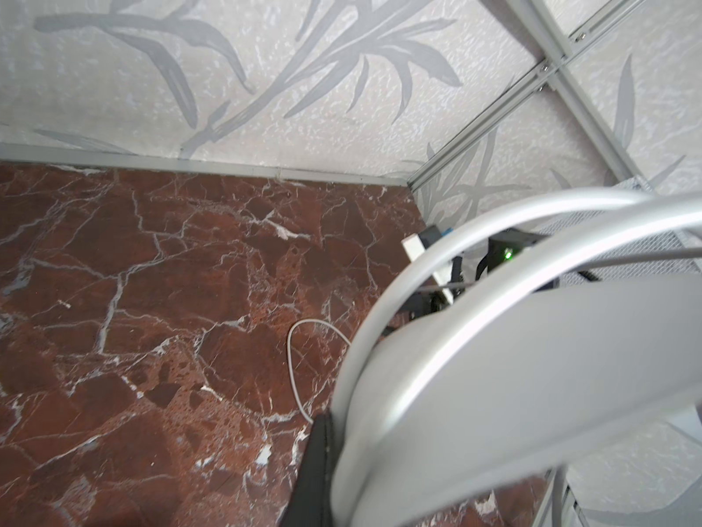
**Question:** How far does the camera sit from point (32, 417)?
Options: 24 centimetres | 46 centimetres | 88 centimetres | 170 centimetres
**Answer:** 24 centimetres

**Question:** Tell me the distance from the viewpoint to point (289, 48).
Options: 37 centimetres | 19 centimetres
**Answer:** 37 centimetres

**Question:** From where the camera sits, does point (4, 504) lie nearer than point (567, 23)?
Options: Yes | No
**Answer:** Yes

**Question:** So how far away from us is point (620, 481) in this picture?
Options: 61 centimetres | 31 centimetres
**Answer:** 61 centimetres

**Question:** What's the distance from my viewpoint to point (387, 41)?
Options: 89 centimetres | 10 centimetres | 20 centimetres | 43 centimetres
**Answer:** 43 centimetres

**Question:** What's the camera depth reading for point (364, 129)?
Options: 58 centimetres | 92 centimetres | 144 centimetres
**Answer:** 58 centimetres

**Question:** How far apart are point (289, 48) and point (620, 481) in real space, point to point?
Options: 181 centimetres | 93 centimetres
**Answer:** 93 centimetres

